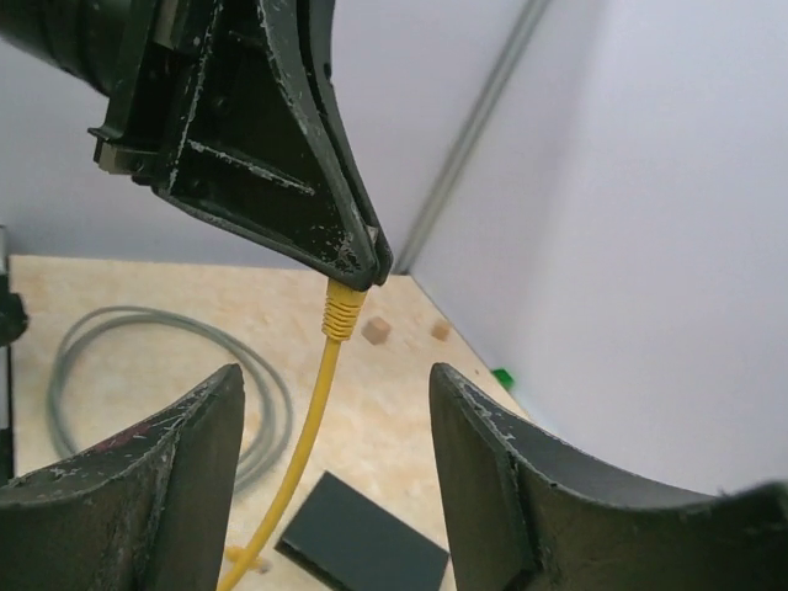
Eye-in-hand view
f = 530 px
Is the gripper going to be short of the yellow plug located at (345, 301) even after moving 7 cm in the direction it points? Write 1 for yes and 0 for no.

0

